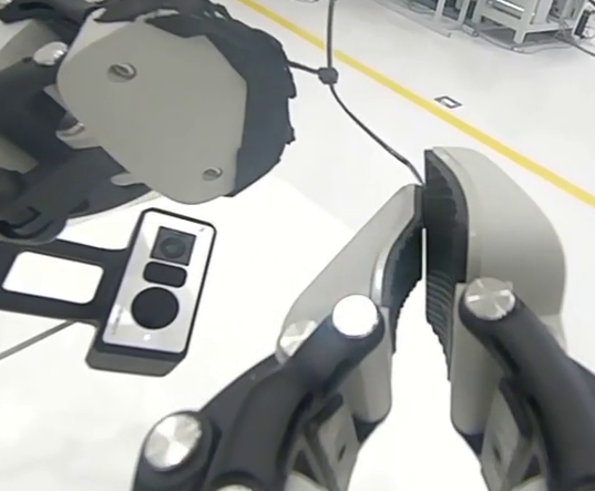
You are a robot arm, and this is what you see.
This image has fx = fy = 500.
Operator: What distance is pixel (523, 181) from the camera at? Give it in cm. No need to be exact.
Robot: The depth is 199 centimetres.
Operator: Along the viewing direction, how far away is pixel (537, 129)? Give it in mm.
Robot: 2401 millimetres from the camera.
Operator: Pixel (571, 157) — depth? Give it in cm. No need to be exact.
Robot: It's 220 centimetres away.
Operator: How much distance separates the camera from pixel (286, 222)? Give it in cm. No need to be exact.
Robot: 59 centimetres, roughly.
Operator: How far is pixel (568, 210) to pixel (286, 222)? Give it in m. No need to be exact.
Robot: It comes to 1.71 metres.
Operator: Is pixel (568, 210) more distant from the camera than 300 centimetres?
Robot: no
